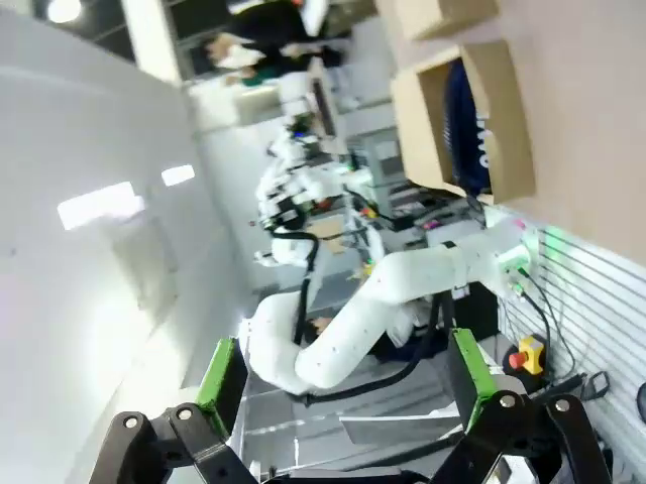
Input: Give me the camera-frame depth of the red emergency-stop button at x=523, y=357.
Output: 81 cm
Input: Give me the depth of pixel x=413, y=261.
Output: 80 cm
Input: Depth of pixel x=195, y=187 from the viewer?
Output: 497 cm
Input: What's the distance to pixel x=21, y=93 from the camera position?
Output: 150 cm
